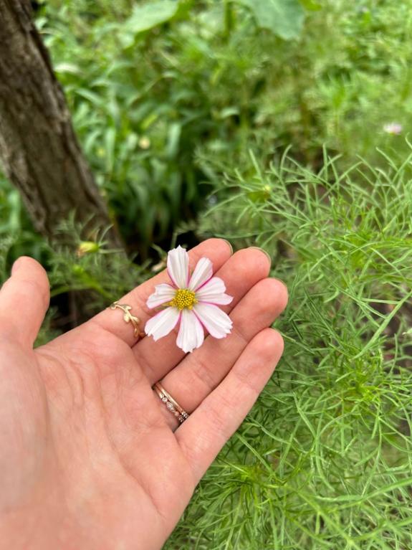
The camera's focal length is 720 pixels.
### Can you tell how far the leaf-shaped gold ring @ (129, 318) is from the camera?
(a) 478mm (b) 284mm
b

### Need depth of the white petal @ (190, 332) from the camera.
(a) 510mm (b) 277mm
b

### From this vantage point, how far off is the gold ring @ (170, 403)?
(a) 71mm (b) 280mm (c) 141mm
b

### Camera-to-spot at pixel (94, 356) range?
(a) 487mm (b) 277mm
b

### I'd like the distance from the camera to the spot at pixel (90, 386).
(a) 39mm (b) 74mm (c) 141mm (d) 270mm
d

